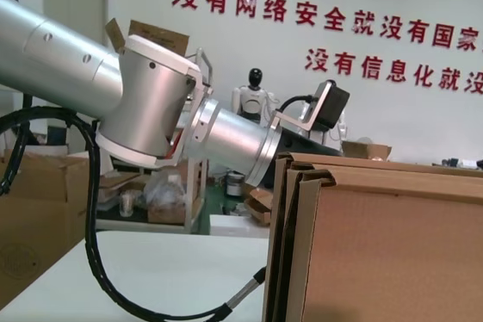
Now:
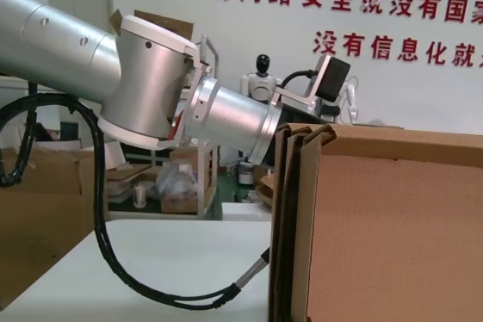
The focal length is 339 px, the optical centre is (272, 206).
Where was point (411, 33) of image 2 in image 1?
[400, 55]
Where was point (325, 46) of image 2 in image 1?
[317, 64]
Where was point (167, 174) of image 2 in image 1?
[156, 184]
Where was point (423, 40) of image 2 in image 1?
[411, 63]
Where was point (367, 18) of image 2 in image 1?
[358, 39]
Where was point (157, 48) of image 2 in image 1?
[161, 69]
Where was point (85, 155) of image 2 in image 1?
[73, 161]
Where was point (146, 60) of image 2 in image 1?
[149, 80]
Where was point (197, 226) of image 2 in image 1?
[186, 241]
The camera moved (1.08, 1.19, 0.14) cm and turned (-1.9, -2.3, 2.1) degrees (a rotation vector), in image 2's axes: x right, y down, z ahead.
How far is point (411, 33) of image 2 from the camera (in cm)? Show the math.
In image 1: (400, 55)
Lens distortion: small
With the camera's turn undone = (400, 55) rotated by (1.9, 2.3, -2.1) degrees = (412, 34)
Disparity in x = 412 - 411 = 1 px, too small to triangulate
Estimated depth ≈ 385.1 cm
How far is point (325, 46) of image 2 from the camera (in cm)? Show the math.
In image 1: (317, 64)
Lens distortion: small
With the camera's turn undone = (317, 64) rotated by (1.9, 2.3, -2.1) degrees = (326, 48)
Disparity in y = 48 - 46 = 2 px, too small to triangulate
Estimated depth ≈ 387.1 cm
